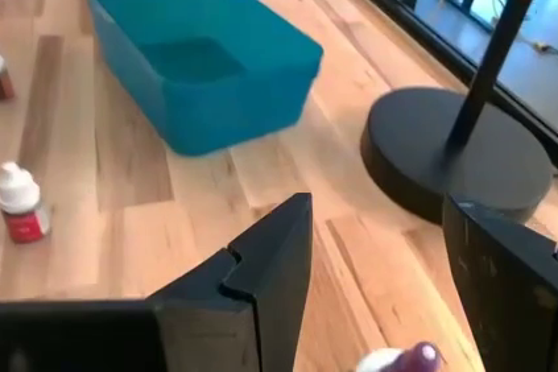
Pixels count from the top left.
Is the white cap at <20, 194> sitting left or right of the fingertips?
left
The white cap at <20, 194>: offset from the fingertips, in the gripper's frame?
6.7 inches to the left / 1.8 inches down / 3.5 inches forward
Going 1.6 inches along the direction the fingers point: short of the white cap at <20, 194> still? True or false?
True
